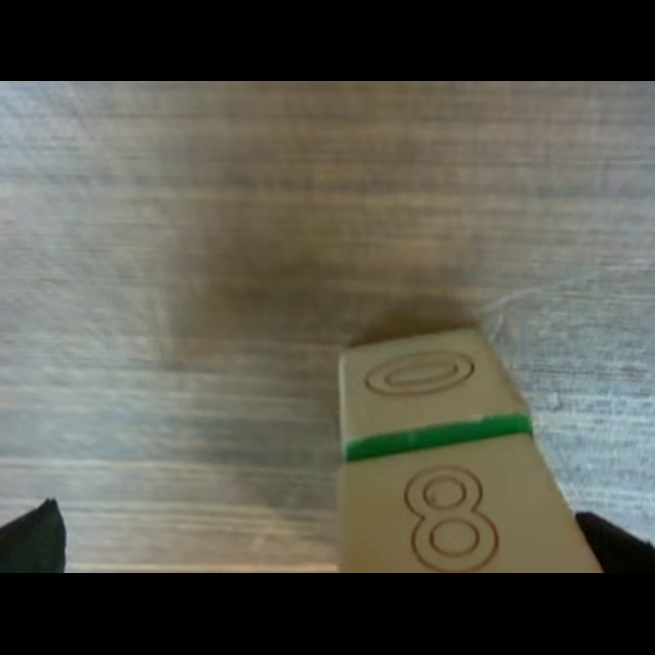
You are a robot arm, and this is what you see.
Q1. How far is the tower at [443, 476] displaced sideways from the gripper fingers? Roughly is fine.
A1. Right 2 centimeters

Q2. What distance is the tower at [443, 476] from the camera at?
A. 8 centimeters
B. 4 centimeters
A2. A

